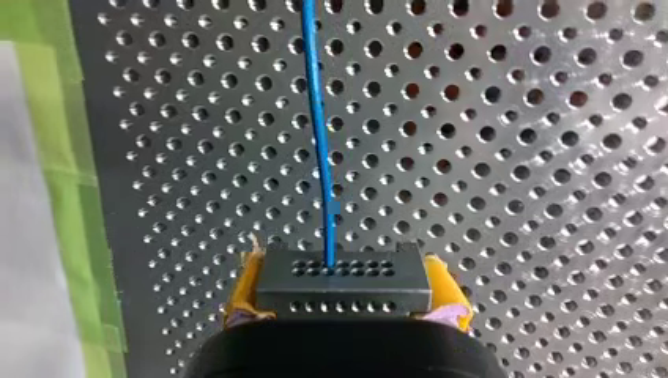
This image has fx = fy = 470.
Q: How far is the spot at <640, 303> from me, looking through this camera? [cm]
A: roughly 27.2 cm
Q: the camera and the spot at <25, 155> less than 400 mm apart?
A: yes
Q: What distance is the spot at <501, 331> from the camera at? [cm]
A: roughly 29.9 cm
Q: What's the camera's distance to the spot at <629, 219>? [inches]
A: roughly 10.0 in
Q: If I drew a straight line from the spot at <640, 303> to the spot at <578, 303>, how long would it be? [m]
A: roughly 0.032 m
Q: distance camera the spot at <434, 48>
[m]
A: roughly 0.236 m
